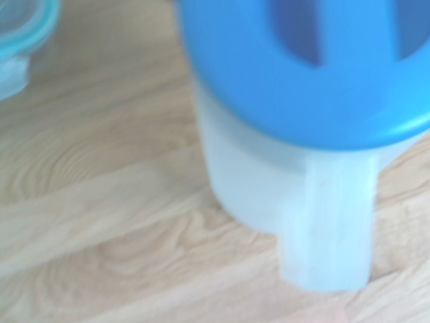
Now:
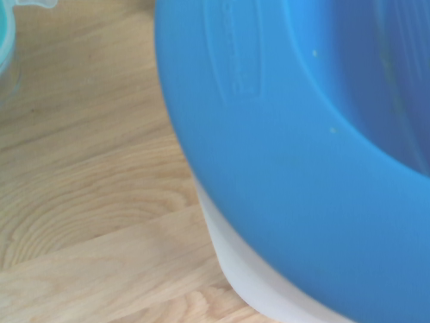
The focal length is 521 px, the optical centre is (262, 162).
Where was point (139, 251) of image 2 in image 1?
[151, 180]
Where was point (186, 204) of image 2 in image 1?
[187, 144]
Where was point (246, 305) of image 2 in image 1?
[232, 220]
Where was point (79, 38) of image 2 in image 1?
[101, 13]
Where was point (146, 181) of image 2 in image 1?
[156, 127]
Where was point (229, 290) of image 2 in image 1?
[220, 209]
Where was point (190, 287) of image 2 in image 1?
[191, 206]
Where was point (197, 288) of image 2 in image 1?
[196, 207]
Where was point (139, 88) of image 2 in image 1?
[149, 54]
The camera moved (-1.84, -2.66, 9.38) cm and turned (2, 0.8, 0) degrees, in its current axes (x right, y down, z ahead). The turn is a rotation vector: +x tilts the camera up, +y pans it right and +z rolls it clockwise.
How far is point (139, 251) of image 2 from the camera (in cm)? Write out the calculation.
Match in image 1: (151, 180)
Lens distortion: small
Corrected for the turn = (151, 180) rotated by (-2, -0.8, 0) degrees = (143, 198)
Parallax in y = 198 - 251 = -53 px
Pixels from centre = 198 - 162 = 36 px
Depth = (focal length * move down - pixels from centre * move ahead) / parallax = (521 * (-2.66) - 36 * 9.38) / (-53) = (-1385.86 - 337.68) / (-53) = -1723.54 / (-53) = 32.5 cm
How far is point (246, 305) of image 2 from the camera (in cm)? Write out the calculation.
Match in image 1: (232, 220)
Lens distortion: small
Corrected for the turn = (232, 220) rotated by (-2, -0.8, 0) degrees = (225, 239)
Parallax in y = 239 - 305 = -66 px
Pixels from centre = 239 - 162 = 77 px
Depth = (focal length * move down - pixels from centre * move ahead) / parallax = (521 * (-2.66) - 77 * 9.38) / (-66) = (-1385.86 - 722.26) / (-66) = -2108.12 / (-66) = 31.9 cm
